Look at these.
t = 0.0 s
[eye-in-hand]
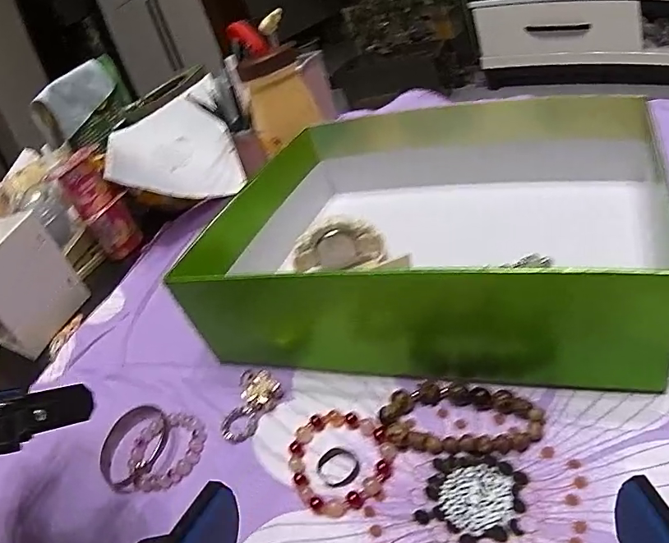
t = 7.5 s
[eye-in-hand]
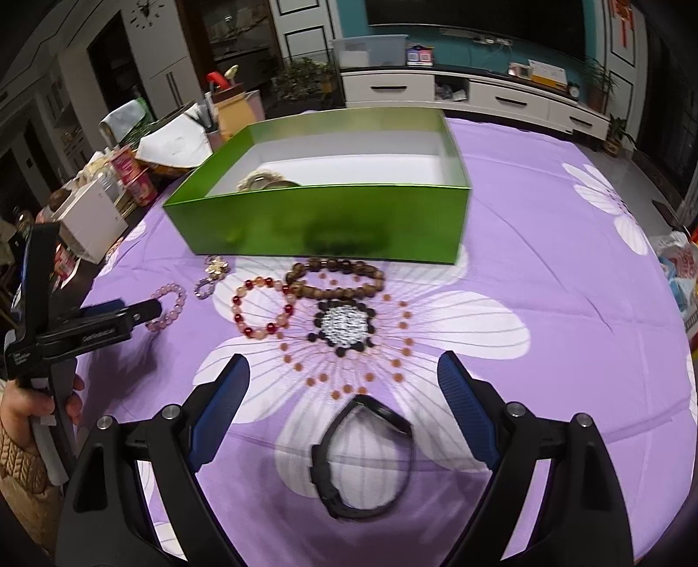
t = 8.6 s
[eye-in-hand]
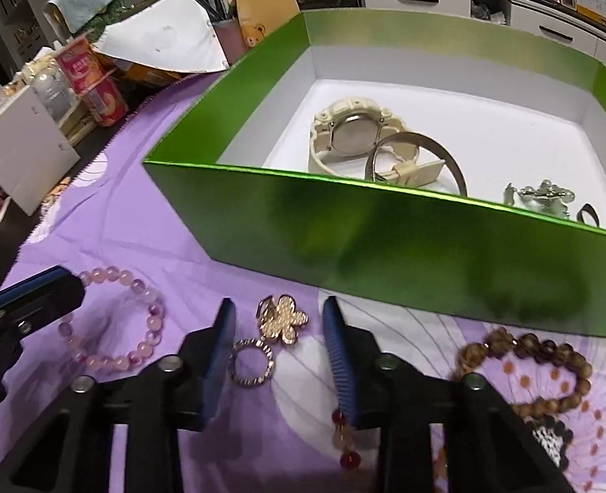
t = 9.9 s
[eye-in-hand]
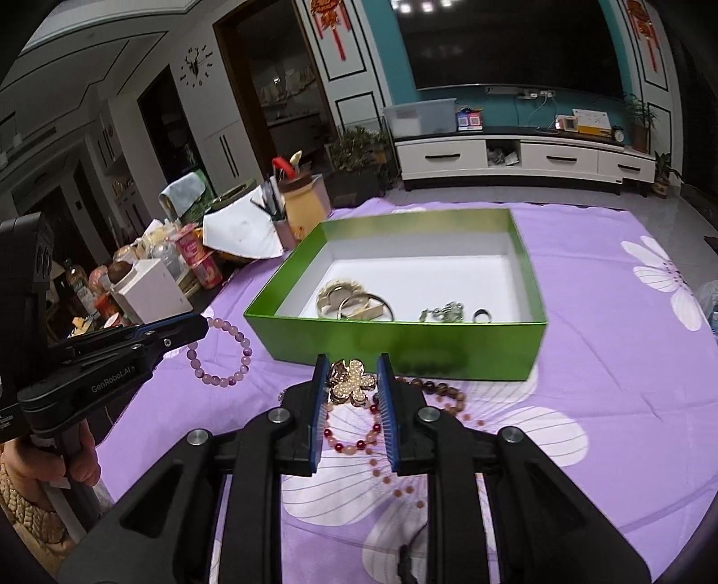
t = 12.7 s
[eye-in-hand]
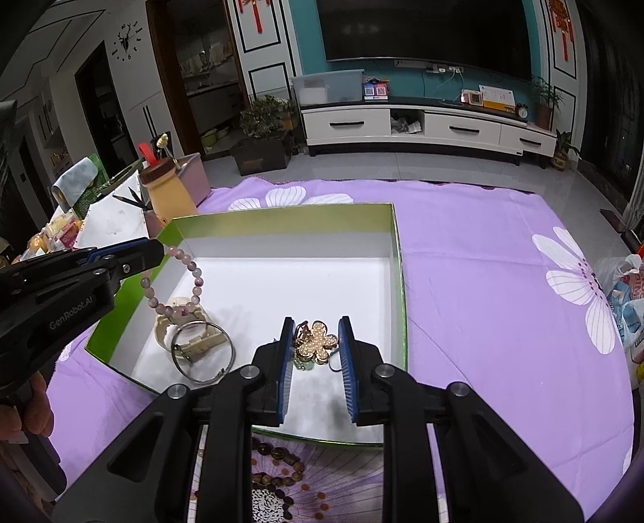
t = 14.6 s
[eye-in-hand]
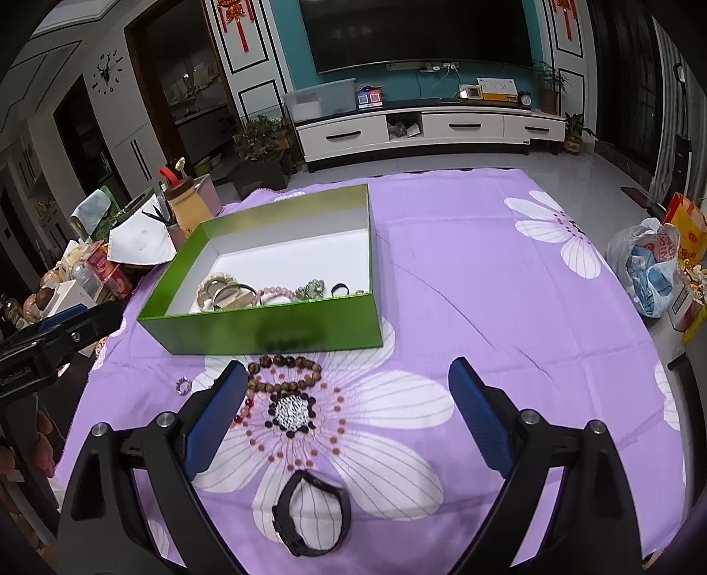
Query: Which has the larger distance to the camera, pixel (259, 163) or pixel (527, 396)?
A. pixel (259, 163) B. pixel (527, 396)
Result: A.
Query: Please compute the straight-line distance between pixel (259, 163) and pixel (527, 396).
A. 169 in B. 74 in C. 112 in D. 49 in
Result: B.
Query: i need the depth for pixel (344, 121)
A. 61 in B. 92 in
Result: A.
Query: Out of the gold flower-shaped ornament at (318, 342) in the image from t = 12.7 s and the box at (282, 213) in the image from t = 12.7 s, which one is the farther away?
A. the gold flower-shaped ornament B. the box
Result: B.
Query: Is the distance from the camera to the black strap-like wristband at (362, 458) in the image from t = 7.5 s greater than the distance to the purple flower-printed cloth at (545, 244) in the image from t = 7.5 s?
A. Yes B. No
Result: B.
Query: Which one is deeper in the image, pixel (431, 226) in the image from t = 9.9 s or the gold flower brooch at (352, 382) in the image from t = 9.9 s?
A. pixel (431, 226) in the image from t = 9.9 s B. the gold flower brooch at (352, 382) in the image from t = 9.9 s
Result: A.
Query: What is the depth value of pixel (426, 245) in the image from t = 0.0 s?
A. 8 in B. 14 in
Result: B.
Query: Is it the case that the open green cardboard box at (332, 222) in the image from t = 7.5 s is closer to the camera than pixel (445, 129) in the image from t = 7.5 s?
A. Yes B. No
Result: A.
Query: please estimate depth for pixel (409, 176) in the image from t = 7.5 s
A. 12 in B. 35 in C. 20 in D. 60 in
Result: A.
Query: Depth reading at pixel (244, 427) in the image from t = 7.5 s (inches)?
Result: 6 in.
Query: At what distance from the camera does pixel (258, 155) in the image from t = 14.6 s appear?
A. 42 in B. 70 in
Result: B.
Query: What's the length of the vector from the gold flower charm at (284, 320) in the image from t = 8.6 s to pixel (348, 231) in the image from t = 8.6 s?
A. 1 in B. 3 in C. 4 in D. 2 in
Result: D.
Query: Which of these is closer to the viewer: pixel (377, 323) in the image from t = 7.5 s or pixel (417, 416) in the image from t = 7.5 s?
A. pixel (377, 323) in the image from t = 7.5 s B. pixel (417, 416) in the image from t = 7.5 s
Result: B.
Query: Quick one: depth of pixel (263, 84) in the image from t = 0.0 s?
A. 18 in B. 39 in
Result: A.
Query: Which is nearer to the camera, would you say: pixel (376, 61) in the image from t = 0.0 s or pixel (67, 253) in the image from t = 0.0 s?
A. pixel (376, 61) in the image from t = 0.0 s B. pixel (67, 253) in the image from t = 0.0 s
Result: B.
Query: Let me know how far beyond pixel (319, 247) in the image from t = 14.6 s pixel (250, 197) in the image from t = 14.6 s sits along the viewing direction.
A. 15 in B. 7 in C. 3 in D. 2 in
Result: B.
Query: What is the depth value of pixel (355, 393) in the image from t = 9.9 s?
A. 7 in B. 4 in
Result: B.
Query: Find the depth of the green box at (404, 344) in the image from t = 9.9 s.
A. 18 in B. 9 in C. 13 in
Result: B.
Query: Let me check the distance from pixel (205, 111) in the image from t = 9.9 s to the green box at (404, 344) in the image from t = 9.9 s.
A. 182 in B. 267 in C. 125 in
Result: C.
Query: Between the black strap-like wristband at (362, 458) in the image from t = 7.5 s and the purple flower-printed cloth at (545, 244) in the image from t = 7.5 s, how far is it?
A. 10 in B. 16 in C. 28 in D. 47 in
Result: A.
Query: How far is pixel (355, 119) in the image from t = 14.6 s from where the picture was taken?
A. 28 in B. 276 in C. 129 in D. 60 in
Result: D.
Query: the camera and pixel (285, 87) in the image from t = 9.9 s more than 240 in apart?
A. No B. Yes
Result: A.
